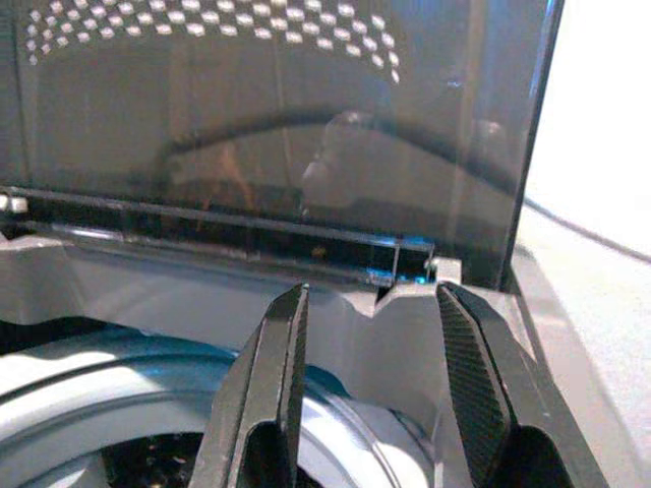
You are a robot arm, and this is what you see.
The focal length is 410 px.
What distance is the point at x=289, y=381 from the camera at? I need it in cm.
7.6
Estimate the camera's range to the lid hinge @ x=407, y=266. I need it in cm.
23.0
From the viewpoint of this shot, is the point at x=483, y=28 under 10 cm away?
no
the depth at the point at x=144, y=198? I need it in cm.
30.3
